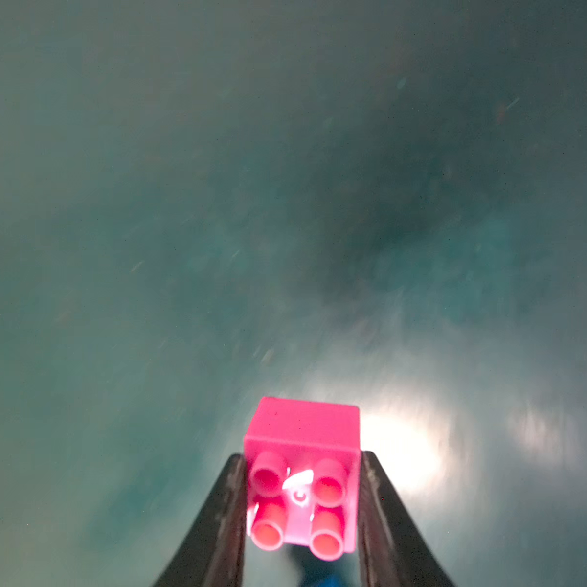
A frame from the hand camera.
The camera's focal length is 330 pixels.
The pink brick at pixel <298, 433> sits 0.7in from the gripper's fingertips.
